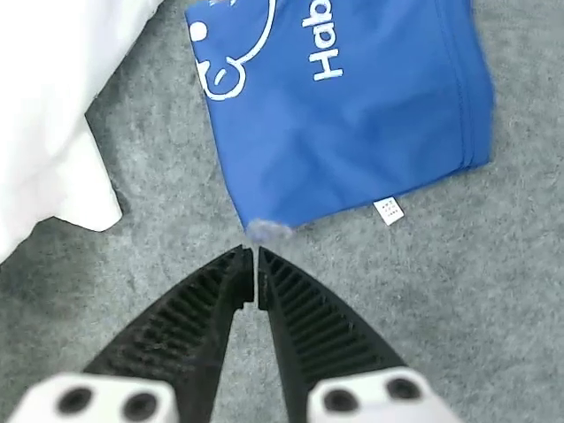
[request] Need depth of the point at (405, 153) from the camera. A rough figure will do.
[reply] Approx. 26 centimetres.
[request] is the camera less than 40 centimetres away from the blue shirt @ (352, 115)
Answer yes or no.
[reply] Yes.
[request] Depth reading at the point at (135, 184)? A rough figure will do.
[reply] Approx. 27 centimetres.
[request] I want to know how far the point at (49, 31) is from the camera. A rough figure will do.
[reply] Approx. 26 centimetres.
